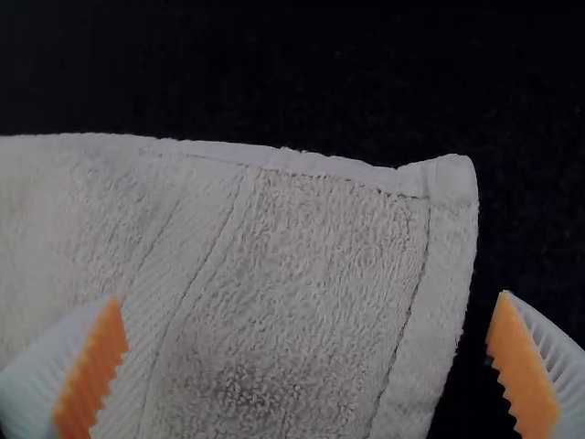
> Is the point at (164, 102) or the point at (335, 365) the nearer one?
The point at (335, 365).
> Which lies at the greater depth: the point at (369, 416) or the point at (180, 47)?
The point at (180, 47).
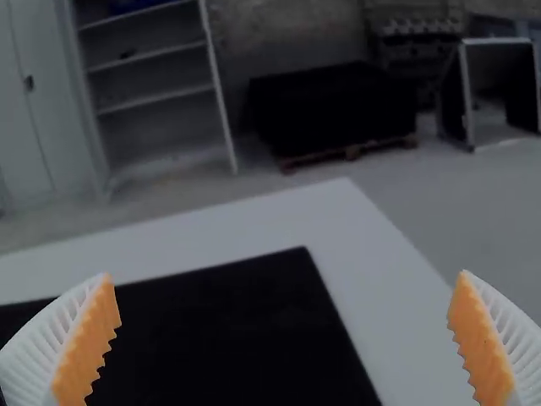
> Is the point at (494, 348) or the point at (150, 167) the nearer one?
The point at (494, 348).
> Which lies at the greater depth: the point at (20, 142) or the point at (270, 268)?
The point at (20, 142).
